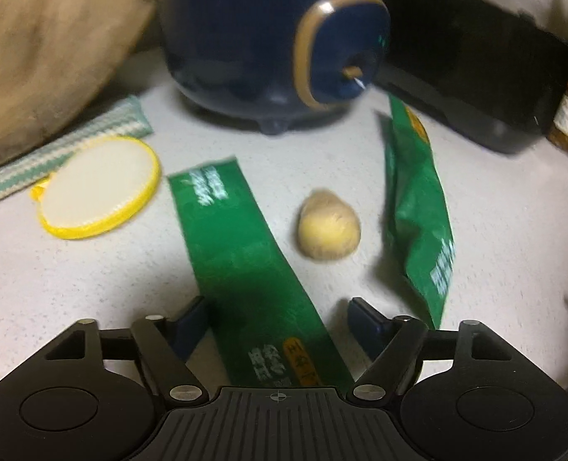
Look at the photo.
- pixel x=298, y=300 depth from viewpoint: 160 mm
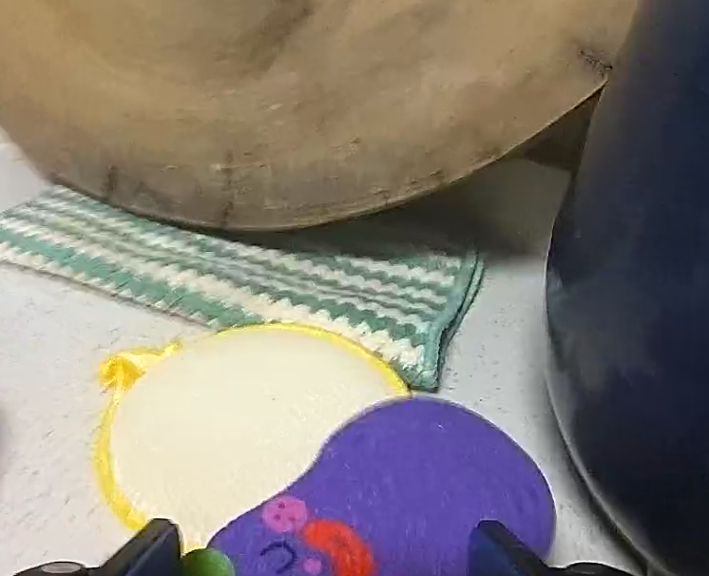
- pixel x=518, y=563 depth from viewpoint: 104 mm
